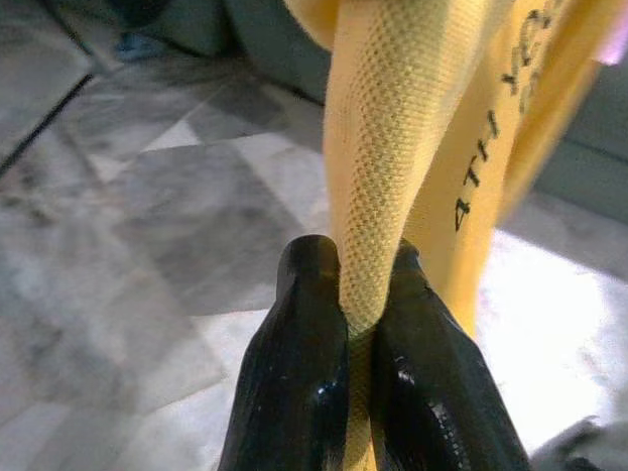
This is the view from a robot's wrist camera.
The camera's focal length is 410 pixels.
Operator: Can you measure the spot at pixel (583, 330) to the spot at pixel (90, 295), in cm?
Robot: 102.5 cm
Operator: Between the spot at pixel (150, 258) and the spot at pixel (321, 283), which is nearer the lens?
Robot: the spot at pixel (321, 283)
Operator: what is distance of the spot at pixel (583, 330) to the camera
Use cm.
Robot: 81.4 cm
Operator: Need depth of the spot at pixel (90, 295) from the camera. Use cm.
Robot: 87.3 cm
